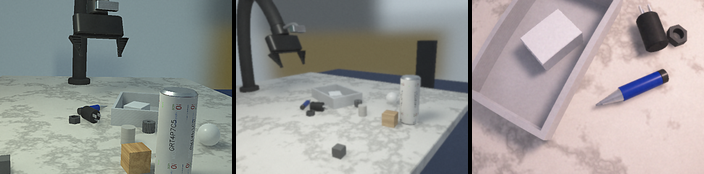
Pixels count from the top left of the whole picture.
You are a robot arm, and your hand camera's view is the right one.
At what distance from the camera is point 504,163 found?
25.3 cm

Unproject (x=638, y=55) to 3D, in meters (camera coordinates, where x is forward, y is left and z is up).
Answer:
(0.280, -0.065, 0.042)

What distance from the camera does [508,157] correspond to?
254 mm

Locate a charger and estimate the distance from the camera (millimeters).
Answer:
(651, 30), 254 millimeters

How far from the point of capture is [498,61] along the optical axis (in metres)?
0.280

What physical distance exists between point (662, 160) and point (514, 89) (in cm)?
20.6

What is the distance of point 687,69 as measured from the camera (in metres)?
0.275

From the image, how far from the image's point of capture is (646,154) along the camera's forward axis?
251 mm

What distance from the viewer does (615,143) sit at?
0.838ft

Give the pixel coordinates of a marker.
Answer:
(636, 87)

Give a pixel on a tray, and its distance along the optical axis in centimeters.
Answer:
[520, 71], 27.6 centimeters

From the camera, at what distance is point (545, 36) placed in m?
0.255

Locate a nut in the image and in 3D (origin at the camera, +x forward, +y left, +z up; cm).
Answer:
[680,32], at (28.1, -12.6, 7.7)

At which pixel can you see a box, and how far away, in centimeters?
[552,39], 25.4 centimeters

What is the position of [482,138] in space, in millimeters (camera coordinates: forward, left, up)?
(260, 140, -64)

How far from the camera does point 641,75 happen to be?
274 millimetres
